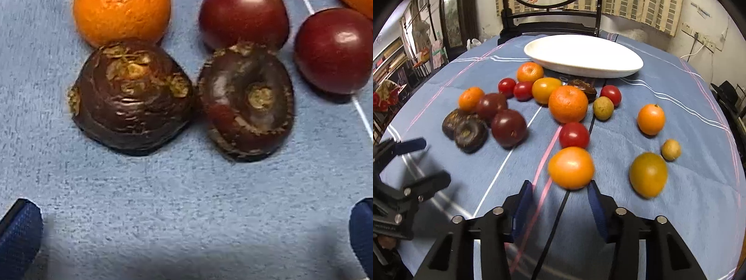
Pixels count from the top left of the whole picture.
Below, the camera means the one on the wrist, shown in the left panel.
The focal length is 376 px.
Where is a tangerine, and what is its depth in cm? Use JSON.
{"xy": [121, 5], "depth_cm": 14.6}
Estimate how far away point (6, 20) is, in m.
0.171
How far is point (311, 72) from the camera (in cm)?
15.7
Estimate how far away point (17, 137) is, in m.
0.138
